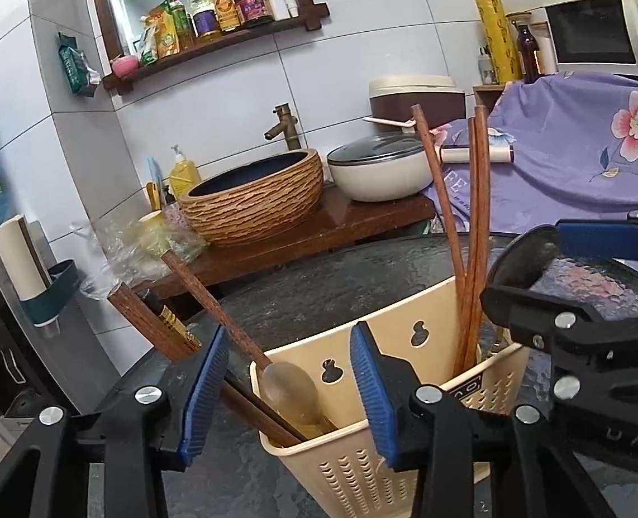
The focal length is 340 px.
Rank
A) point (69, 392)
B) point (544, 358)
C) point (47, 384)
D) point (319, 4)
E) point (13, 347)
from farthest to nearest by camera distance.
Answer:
point (319, 4)
point (69, 392)
point (47, 384)
point (13, 347)
point (544, 358)

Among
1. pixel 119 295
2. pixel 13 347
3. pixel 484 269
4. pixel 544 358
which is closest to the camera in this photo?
pixel 119 295

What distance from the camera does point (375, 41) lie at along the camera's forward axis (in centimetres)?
100.6

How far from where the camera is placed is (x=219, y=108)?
1.019 meters

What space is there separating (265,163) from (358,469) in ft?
3.184

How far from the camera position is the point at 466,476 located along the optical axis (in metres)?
0.053

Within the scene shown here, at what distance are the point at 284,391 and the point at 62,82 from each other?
0.953 meters

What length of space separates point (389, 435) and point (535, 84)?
1121mm

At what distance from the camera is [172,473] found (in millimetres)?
281

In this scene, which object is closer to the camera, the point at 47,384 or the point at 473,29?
the point at 47,384

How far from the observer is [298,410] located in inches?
7.19

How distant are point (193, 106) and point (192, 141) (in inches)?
4.70

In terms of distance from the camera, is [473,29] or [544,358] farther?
[473,29]

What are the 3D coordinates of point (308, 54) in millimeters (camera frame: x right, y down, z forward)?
(-23, -676, 997)

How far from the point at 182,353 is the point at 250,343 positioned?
6.9 centimetres

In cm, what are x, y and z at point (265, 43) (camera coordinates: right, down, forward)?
(-16.4, -70.8, 95.7)

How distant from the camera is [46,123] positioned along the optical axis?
58.5 cm

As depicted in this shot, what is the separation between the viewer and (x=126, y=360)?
880 millimetres

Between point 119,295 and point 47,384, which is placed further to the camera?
point 47,384

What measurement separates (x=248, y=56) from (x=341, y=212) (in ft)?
2.059

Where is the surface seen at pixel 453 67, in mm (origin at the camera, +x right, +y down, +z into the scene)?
(525, -711, 1077)

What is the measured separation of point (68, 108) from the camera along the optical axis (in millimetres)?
658

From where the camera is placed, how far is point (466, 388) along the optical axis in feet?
0.460
